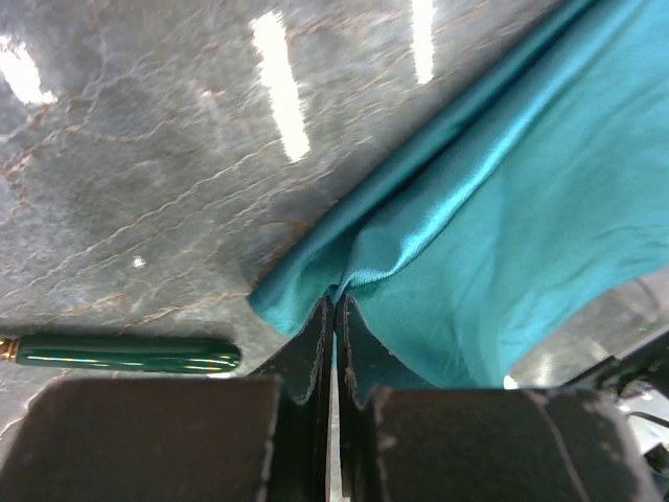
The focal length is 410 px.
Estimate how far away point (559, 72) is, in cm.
17.2
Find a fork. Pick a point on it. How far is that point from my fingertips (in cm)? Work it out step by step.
Where the fingertips would meet: pixel (335, 304), depth ≈ 14.9 cm
Fork: pixel (125, 352), depth ≈ 15.8 cm
Forward = object depth - fingertip depth = 15.8 - 14.9 = 0.9 cm
Right of the fingertips ≈ -8.2 cm
Down from the fingertips ≈ 2.0 cm
Straight-line distance = √(forward² + right² + down²) = √(0.9² + (-8.2)² + 2.0²) = 8.5 cm
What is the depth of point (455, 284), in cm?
24.5
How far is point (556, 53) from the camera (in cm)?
17.1
